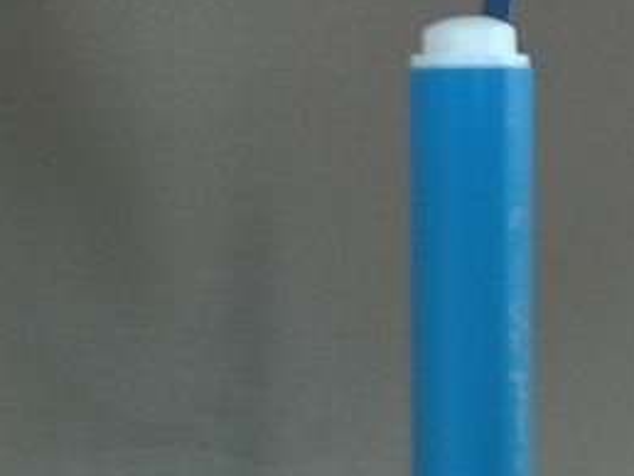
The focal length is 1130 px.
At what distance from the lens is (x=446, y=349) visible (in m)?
0.145

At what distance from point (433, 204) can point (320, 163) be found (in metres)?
0.273

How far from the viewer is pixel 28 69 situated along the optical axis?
38.4cm

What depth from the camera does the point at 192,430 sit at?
0.473m

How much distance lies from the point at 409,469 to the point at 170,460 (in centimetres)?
10.1

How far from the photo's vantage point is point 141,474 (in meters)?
0.481

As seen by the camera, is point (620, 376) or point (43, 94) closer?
point (43, 94)

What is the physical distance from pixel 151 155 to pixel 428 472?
275mm

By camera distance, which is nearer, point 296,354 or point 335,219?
point 335,219

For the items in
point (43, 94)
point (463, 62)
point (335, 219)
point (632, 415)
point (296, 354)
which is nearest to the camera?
point (463, 62)

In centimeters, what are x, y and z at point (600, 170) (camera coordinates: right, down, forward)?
(11.0, -2.6, 43.5)

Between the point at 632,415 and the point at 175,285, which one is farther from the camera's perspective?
the point at 632,415

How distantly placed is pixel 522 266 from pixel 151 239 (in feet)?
0.955

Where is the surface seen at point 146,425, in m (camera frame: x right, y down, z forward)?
(-0.068, 0.074, 0.469)

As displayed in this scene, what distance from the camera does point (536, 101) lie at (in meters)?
0.416

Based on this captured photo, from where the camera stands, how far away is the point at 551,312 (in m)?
0.467

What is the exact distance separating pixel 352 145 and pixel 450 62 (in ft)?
0.886

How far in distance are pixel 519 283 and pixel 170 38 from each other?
0.260 m

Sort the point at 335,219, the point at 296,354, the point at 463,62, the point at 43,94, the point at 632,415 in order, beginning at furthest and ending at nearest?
1. the point at 632,415
2. the point at 296,354
3. the point at 335,219
4. the point at 43,94
5. the point at 463,62

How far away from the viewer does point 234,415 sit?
0.473 metres

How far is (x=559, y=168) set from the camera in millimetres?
432

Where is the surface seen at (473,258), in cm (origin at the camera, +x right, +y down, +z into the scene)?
(2.0, 0.3, 14.4)

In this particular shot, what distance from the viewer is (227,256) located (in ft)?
1.420
